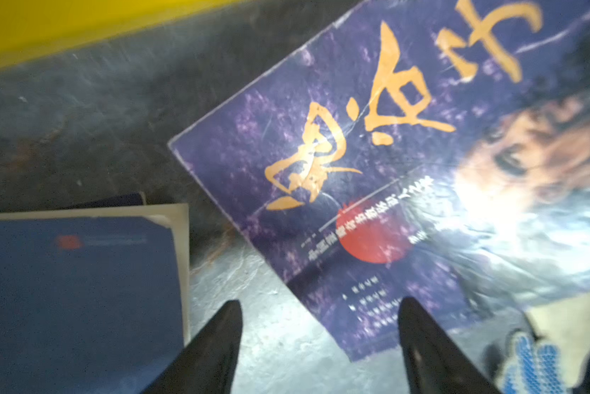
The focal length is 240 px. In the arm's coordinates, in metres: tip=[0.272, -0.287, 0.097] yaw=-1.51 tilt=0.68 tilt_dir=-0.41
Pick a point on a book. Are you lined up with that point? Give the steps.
Book: pixel (81, 277)
Where the gripper would land if lowered vertically: (291, 289)
Gap right in the picture: about -0.088 m
Gap up in the picture: about 0.013 m
Picture right, in the arm's axes = (cos(yaw), sin(yaw)) = (cos(-1.51), sin(-1.51)) = (0.061, -0.998)
Picture up, in the arm's axes = (-sin(yaw), cos(yaw)) = (0.998, 0.061)
Move = gap right * picture right + gap up * picture up = -0.088 * (0.061, -0.998) + 0.013 * (0.998, 0.061) = (0.008, 0.089) m
Goal = tip + move = (0.272, -0.287) + (0.008, 0.089) = (0.280, -0.198) m
Length of the move = sqrt(0.008^2 + 0.089^2) = 0.089 m
Lined up (within 0.02 m)? 0.089 >= 0.02, so no
